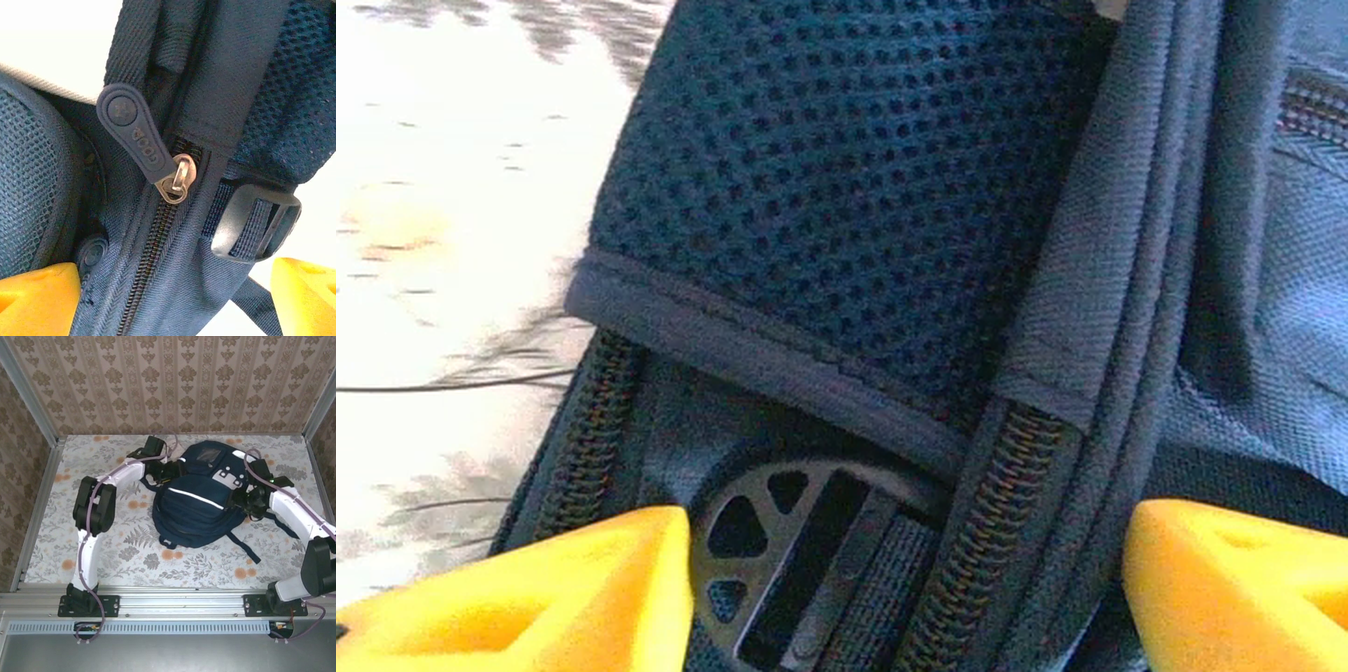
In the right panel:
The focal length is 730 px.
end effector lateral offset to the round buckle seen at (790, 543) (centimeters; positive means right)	-1.8
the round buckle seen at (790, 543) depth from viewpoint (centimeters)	8.7
